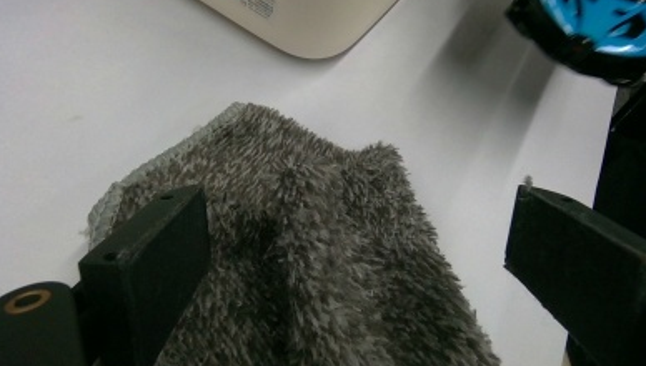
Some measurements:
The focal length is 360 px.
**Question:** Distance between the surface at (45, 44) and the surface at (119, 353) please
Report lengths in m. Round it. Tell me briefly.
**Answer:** ~0.20 metres

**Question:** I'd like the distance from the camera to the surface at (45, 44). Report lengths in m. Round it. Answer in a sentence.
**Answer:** The depth is 0.19 metres.

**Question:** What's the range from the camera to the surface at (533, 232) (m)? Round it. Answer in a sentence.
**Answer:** That's 0.09 metres.

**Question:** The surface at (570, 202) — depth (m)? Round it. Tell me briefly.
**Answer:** Looks like 0.08 metres.

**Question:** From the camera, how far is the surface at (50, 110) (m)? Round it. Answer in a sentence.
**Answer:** The depth is 0.18 metres.

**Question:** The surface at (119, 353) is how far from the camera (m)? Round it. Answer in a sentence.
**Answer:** It's about 0.06 metres away.

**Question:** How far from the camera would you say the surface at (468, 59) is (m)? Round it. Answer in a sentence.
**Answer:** The depth is 0.24 metres.

